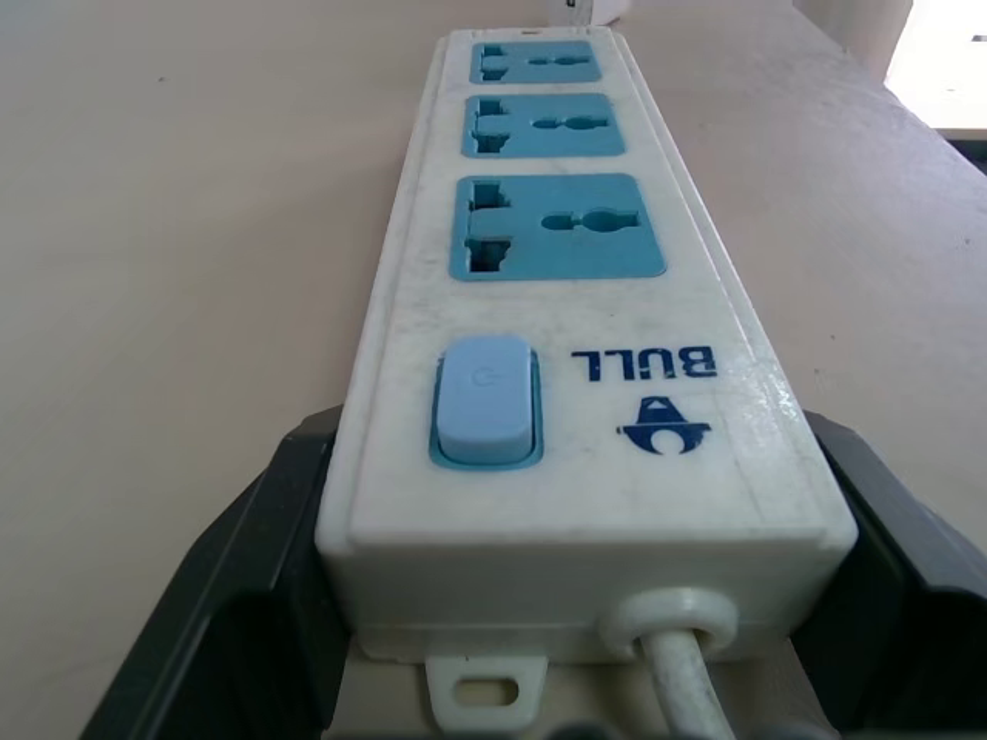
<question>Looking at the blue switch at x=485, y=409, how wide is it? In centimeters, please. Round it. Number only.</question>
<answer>1</answer>
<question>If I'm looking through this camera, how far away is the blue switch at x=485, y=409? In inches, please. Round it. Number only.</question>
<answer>3</answer>
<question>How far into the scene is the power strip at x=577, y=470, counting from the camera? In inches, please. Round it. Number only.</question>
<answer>3</answer>
